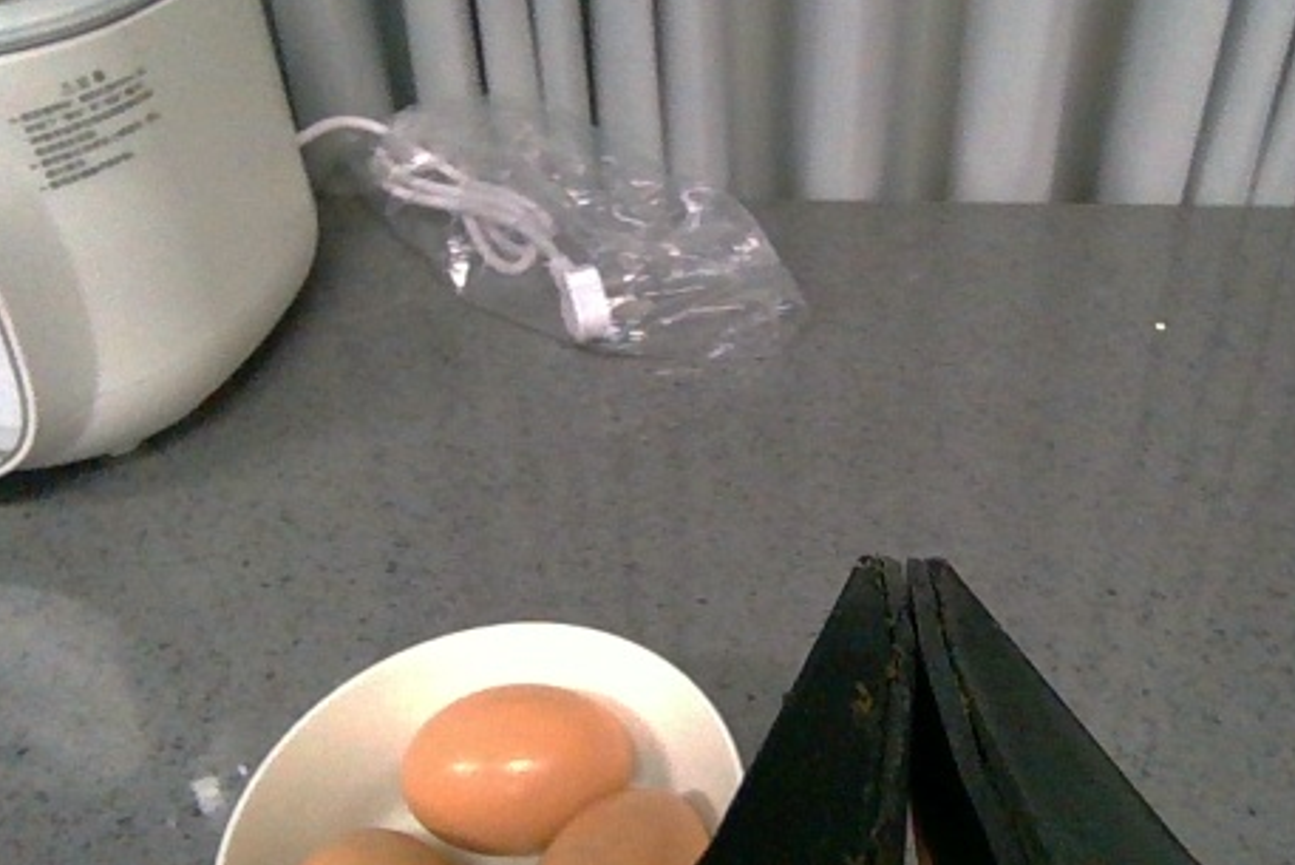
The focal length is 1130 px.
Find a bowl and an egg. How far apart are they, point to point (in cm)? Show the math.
Bowl: at (324, 784), depth ≈ 28.1 cm
Egg: at (519, 755), depth ≈ 28.2 cm
Gap across the image ≈ 4.9 cm
Depth gap = 28.2 − 28.1 = 0.1 cm
Total distance = √(gap across the image² + depth gap²) = √(4.9² + 0.1²) = 4.9 cm
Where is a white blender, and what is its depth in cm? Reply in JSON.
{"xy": [97, 211], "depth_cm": 37.5}
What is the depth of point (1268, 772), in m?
0.327
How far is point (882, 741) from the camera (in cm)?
7.5
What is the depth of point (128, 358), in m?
0.399
